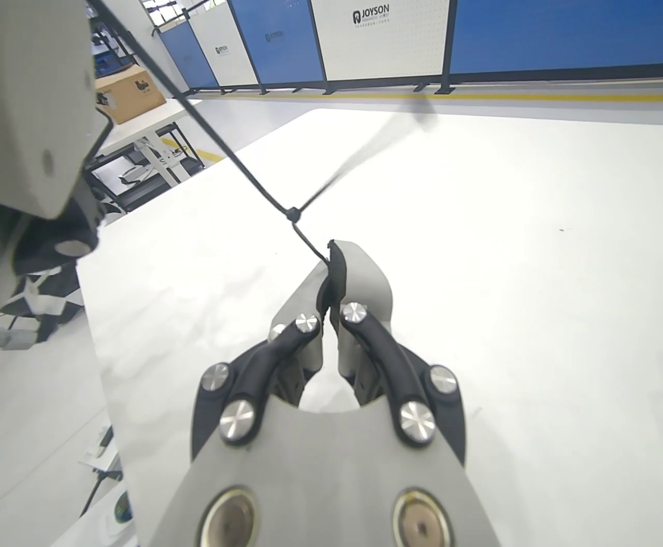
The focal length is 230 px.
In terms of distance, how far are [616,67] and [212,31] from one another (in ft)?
13.968

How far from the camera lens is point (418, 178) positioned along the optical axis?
0.309 metres

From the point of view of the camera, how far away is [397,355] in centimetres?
7.1

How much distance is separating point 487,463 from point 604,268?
17.4cm

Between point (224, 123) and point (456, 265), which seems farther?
point (224, 123)

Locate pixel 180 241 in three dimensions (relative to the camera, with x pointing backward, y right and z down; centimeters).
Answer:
(-32.8, -24.0, -2.1)

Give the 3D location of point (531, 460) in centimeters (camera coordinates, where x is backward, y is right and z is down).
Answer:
(-12.7, 10.0, 11.2)

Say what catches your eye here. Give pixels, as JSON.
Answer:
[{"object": "thin black plastic zip tie", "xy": [291, 214]}]

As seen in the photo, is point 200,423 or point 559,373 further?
point 559,373

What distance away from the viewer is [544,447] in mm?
129

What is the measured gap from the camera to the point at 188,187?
42.7cm

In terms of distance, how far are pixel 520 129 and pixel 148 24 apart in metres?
5.364

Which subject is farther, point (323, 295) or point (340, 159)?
point (340, 159)

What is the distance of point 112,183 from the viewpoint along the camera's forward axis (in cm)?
207.6

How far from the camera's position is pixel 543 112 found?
154.5 cm

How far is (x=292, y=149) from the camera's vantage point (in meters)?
0.438

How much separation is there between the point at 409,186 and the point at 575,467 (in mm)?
274

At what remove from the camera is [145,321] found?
0.248 meters
